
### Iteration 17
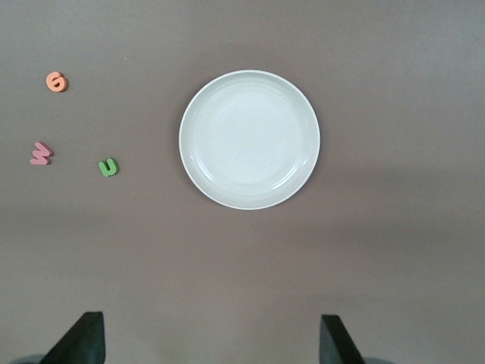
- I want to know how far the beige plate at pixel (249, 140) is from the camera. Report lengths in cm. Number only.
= 53.8
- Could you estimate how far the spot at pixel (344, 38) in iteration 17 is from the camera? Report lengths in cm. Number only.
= 50.3

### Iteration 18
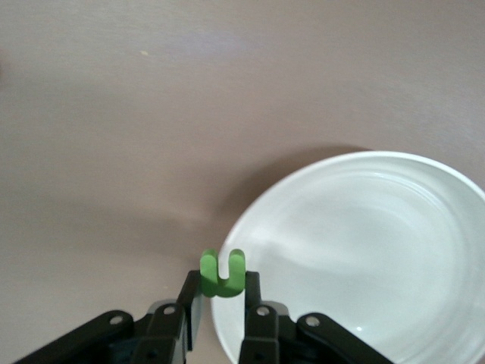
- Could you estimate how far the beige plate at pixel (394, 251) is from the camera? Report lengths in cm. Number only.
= 20.6
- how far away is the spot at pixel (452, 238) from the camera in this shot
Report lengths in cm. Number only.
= 19.8
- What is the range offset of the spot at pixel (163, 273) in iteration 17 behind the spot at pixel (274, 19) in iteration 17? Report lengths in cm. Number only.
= 10.7
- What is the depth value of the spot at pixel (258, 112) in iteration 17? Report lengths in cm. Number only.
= 52.6

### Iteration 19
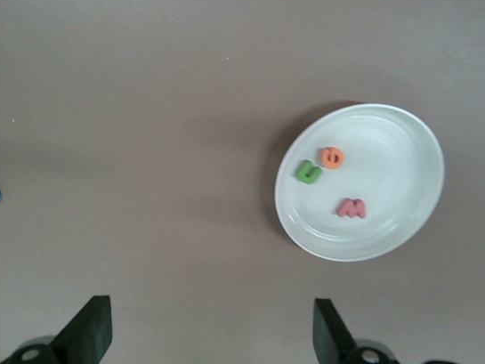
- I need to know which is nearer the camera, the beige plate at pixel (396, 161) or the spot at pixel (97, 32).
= spot at pixel (97, 32)
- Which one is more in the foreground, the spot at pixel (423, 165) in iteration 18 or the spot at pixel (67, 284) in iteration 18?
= spot at pixel (423, 165) in iteration 18
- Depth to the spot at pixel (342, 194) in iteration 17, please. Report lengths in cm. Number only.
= 56.2
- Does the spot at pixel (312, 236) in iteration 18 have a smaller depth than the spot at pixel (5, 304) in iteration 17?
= Yes
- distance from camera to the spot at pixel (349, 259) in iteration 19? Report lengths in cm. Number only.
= 44.0
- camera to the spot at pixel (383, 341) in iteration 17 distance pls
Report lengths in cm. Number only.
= 63.5
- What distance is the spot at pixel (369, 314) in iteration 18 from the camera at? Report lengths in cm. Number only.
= 21.8
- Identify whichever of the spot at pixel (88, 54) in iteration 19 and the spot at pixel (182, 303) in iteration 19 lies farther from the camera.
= spot at pixel (182, 303) in iteration 19
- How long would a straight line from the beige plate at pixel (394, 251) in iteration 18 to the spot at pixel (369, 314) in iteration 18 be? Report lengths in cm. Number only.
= 5.3
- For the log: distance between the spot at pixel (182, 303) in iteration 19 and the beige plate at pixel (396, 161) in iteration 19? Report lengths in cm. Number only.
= 33.4
